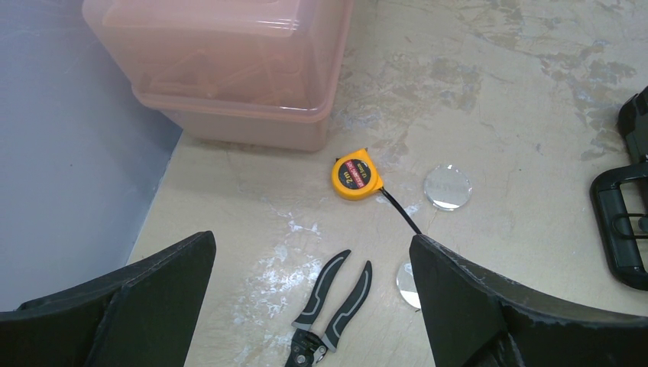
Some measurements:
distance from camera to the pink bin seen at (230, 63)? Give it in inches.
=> Approx. 11.3 in.
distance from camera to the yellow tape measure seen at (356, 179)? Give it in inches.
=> Approx. 16.0 in.
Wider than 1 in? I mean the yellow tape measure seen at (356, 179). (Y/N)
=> Y.
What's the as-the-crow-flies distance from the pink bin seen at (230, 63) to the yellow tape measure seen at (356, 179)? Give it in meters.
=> Approx. 0.197 m.
